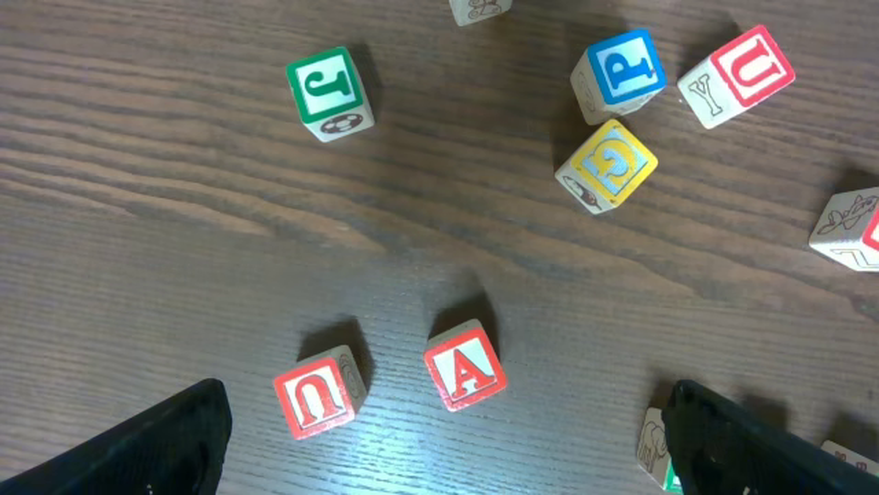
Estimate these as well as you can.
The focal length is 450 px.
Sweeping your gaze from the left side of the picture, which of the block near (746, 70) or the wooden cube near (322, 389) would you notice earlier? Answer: the wooden cube
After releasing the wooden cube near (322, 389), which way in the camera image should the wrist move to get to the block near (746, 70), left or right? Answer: right
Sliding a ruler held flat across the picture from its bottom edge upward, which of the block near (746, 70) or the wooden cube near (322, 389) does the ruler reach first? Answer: the wooden cube
